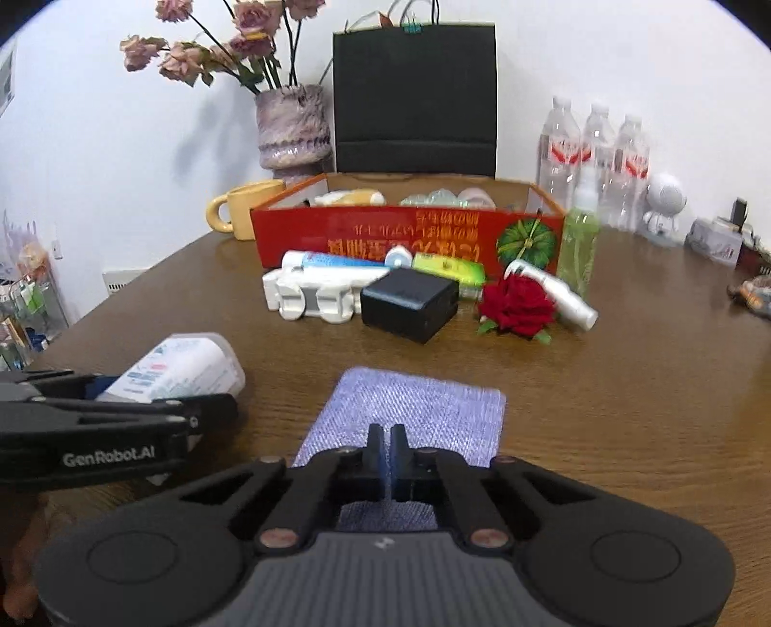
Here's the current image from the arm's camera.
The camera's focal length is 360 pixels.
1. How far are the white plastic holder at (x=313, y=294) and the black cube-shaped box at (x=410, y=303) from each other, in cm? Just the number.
8.3
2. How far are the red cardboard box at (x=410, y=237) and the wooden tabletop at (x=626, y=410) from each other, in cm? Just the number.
24.0
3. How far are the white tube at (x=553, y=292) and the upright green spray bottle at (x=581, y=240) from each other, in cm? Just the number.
5.1
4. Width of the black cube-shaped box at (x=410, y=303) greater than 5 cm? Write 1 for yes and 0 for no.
1
